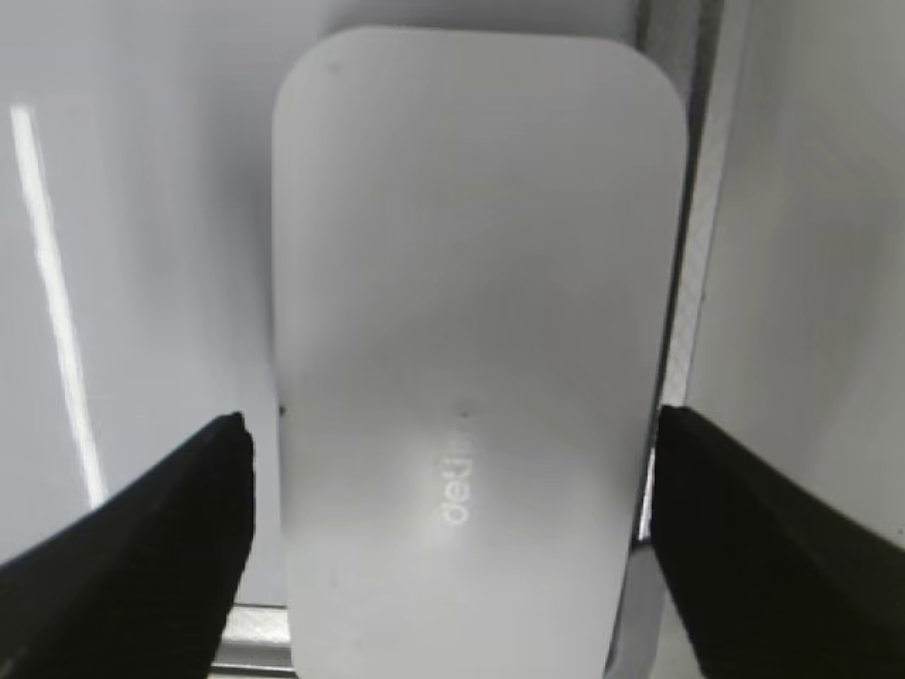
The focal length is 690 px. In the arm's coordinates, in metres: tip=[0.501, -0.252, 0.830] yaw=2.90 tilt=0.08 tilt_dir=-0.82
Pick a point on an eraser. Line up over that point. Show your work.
Eraser: pixel (474, 326)
Spot straight below the gripper: (449, 459)
Offset right in the image: about 0.004 m
Offset up in the image: about 0.025 m
Image right, in the arm's axes = (cos(yaw), sin(yaw)) = (cos(2.90), sin(2.90)) = (-0.971, 0.239)
Image up, in the arm's axes = (-sin(yaw), cos(yaw)) = (-0.239, -0.971)
Move = offset right * image right + offset up * image up = 0.004 * (-0.971, 0.239) + 0.025 * (-0.239, -0.971) = (-0.010, -0.023) m
New position = tip + move = (0.501, -0.252) + (-0.010, -0.023) = (0.491, -0.275) m
Length of the move = sqrt((-0.010)^2 + (-0.023)^2) = 0.025 m
Already lined up (within 0.02 m)? 0.025 >= 0.02, so no
